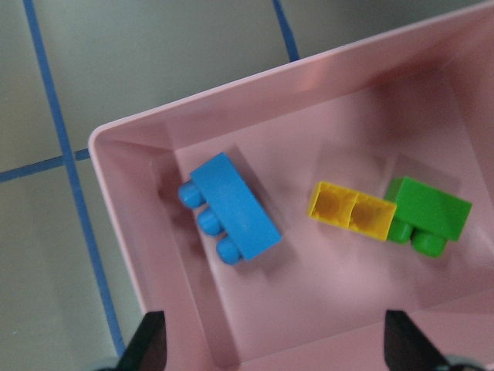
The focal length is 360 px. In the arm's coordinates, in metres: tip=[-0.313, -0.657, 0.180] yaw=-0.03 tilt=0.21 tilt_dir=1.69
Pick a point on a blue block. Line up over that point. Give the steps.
Blue block: at (234, 212)
Spot straight below the gripper: (270, 265)
Error right in the image: about -0.031 m
Error up in the image: about 0.051 m
Image right, in the arm's axes = (cos(yaw), sin(yaw)) = (cos(-0.03), sin(-0.03)) = (1.000, -0.030)
Image up, in the arm's axes = (-sin(yaw), cos(yaw)) = (0.030, 1.000)
Move = error right * image right + error up * image up = -0.031 * (1.000, -0.030) + 0.051 * (0.030, 1.000) = (-0.029, 0.052) m
New position = tip + move = (-0.313, -0.657) + (-0.029, 0.052) = (-0.342, -0.605) m
Length of the move = sqrt((-0.029)^2 + 0.052^2) = 0.060 m
Lined up already (within 0.02 m)? 0.060 >= 0.02, so no
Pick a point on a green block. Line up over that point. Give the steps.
Green block: at (431, 216)
Spot straight below the gripper: (270, 265)
Error right in the image: about 0.139 m
Error up in the image: about 0.042 m
Image right, in the arm's axes = (cos(yaw), sin(yaw)) = (cos(-0.03), sin(-0.03)) = (1.000, -0.030)
Image up, in the arm's axes = (-sin(yaw), cos(yaw)) = (0.030, 1.000)
Move = error right * image right + error up * image up = 0.139 * (1.000, -0.030) + 0.042 * (0.030, 1.000) = (0.140, 0.038) m
New position = tip + move = (-0.313, -0.657) + (0.140, 0.038) = (-0.173, -0.619) m
Length of the move = sqrt(0.140^2 + 0.038^2) = 0.145 m
Lined up already (within 0.02 m)? 0.145 >= 0.02, so no
